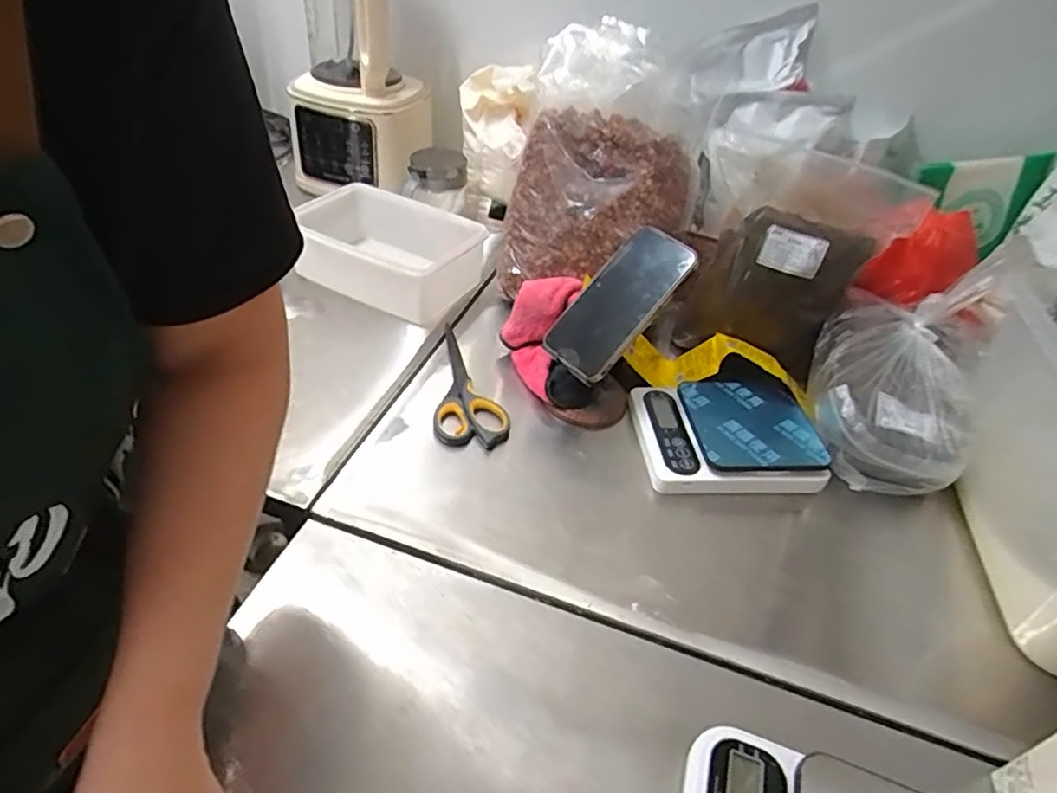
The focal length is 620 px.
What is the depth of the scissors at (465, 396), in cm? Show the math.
Opposite edges: (452, 328), (437, 439)
Real span across the view ≈ 11.9 cm
Span in pixels = √((452 - 437)² + (439 - 328)²) = 112 px
Depth = focal length · real span / span in pixels = 620 · 11.9 / 112 = 65.9 cm
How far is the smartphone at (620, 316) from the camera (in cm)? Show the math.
Opposite edges: (676, 238), (566, 368)
Real span across the view ≈ 16.8 cm
Span in pixels = √((676 - 566)² + (368 - 238)²) = 170 px
Depth = focal length · real span / span in pixels = 620 · 16.8 / 170 = 61.3 cm
